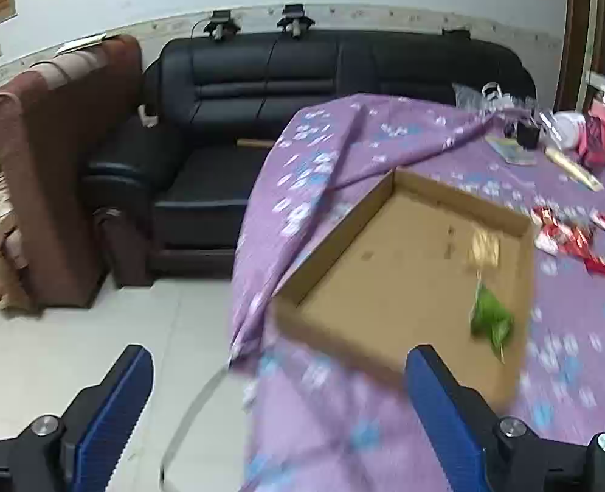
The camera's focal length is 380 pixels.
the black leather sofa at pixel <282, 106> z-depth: 1500 millimetres
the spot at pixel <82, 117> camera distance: 1133 millimetres
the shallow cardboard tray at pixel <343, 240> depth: 407 millimetres
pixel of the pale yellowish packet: <483, 246>
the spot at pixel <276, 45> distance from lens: 1456 millimetres
